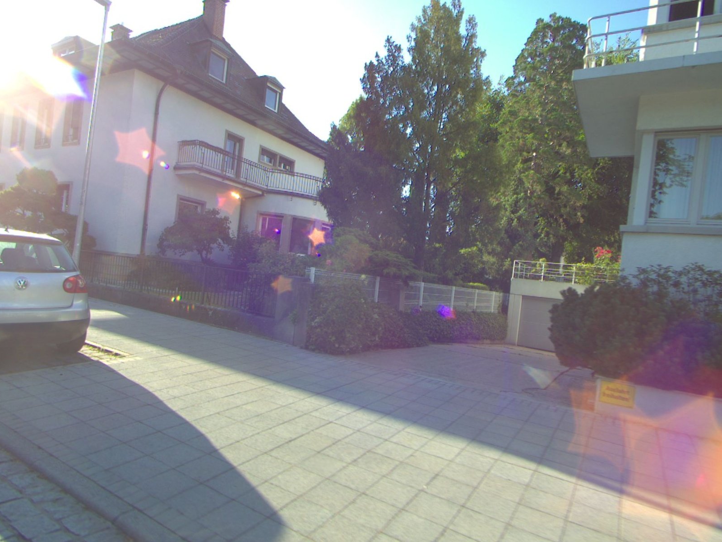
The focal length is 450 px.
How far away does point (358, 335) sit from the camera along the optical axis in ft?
25.5

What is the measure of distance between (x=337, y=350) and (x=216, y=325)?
275cm

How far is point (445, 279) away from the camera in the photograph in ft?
59.8

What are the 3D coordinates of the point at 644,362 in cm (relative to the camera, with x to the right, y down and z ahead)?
(309, 96, 485)

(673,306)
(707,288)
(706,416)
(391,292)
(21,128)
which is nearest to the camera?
(706,416)

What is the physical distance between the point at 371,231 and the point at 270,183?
33.4 feet

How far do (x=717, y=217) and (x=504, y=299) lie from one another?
13.1 meters

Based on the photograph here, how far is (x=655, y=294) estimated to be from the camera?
250 inches

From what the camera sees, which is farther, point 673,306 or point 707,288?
point 707,288

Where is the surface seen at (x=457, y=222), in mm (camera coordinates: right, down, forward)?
(2995, -1442, 13917)

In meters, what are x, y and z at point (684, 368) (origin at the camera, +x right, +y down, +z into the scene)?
(3.47, 1.00, 4.76)

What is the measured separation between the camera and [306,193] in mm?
24491

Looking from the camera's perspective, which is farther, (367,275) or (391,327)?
(367,275)

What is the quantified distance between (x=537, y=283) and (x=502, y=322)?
2.33 m

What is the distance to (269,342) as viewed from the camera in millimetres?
7677

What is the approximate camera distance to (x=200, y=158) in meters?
18.5

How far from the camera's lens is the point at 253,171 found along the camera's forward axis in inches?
829

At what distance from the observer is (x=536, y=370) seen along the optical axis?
8.18m

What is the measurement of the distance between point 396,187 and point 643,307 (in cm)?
850

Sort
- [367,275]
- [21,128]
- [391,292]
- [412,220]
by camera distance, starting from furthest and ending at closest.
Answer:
[21,128], [412,220], [391,292], [367,275]

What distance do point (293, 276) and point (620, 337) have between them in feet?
16.3

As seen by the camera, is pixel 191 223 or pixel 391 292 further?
pixel 191 223

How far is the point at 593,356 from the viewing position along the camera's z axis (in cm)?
554
